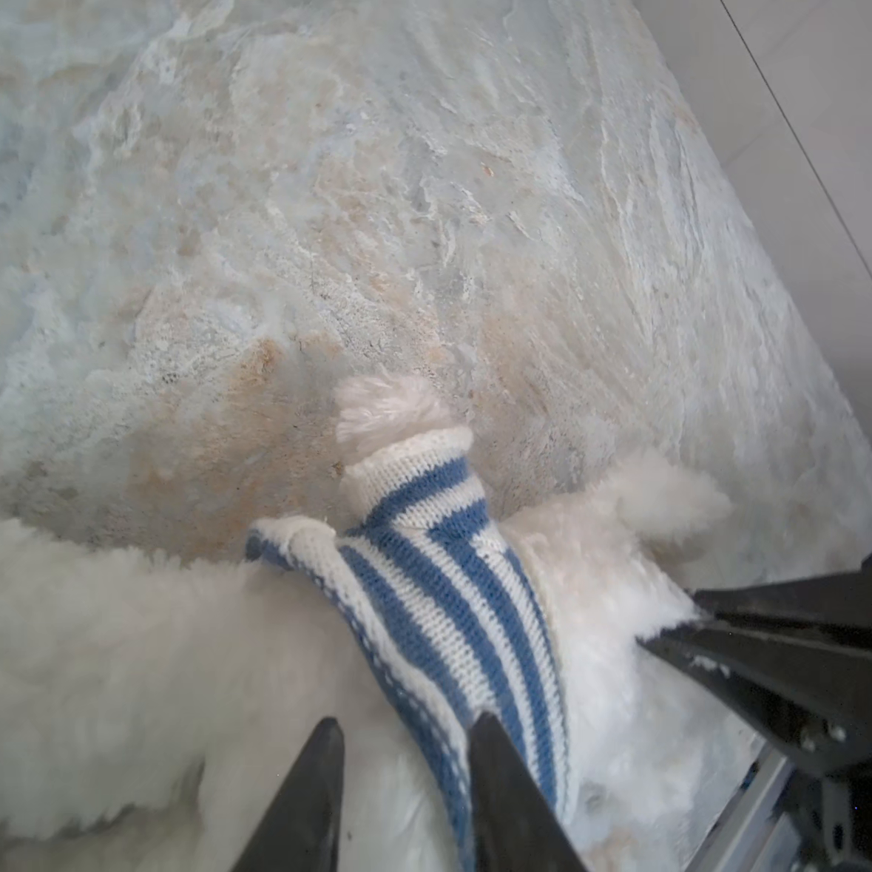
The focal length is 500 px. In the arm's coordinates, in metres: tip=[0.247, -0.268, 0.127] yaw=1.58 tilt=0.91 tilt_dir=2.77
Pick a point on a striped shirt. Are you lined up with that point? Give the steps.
Striped shirt: at (434, 599)
Spot straight below the gripper: (267, 698)
Offset right in the picture ≈ 0.024 m
Offset up in the picture ≈ 0.028 m
Picture right, in the arm's axes = (cos(yaw), sin(yaw)) = (cos(1.58), sin(1.58)) = (-0.009, 1.000)
Picture up, in the arm's axes = (-sin(yaw), cos(yaw)) = (-1.000, -0.009)
Move = offset right · picture right + offset up · picture up = 0.024 · (-0.009, 1.000) + 0.028 · (-1.000, -0.009) = (-0.028, 0.024) m
Goal = tip + move = (0.247, -0.268) + (-0.028, 0.024) = (0.219, -0.244) m
Length of the move = √((-0.028)² + 0.024²) = 0.037 m
Lined up (within 0.02 m)? 0.037 ≥ 0.02, so no
